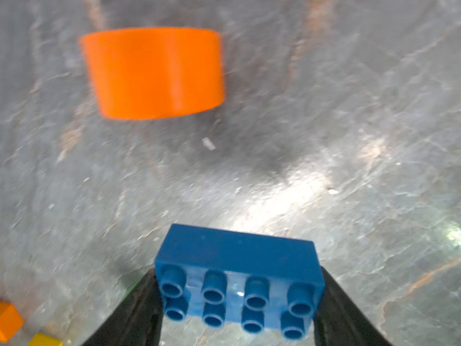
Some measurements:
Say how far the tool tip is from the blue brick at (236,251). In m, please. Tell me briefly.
The distance separating the blue brick at (236,251) from the fingertips is 0.020 m.
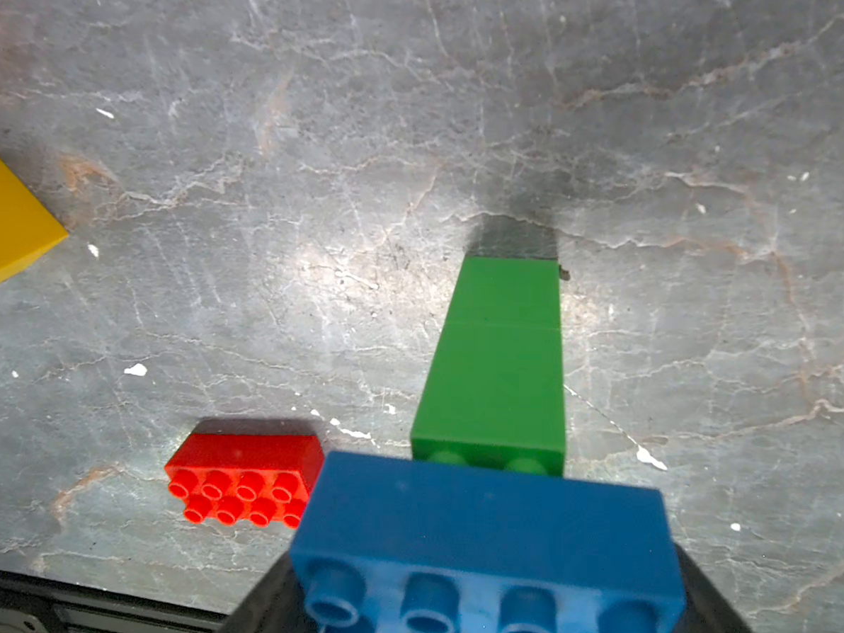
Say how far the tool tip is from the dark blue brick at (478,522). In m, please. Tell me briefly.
The distance separating the dark blue brick at (478,522) from the fingertips is 0.020 m.
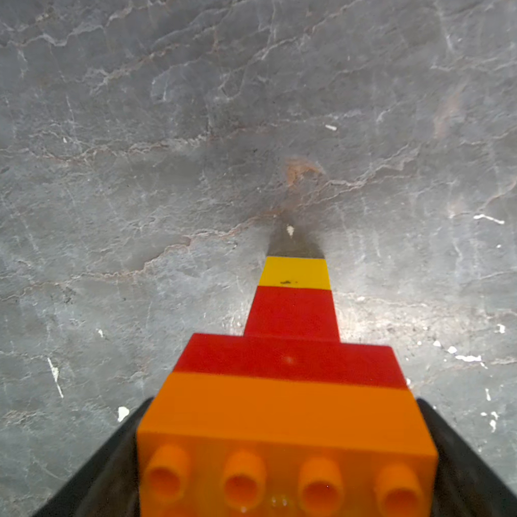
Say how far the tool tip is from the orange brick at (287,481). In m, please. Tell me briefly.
The distance separating the orange brick at (287,481) from the fingertips is 0.025 m.
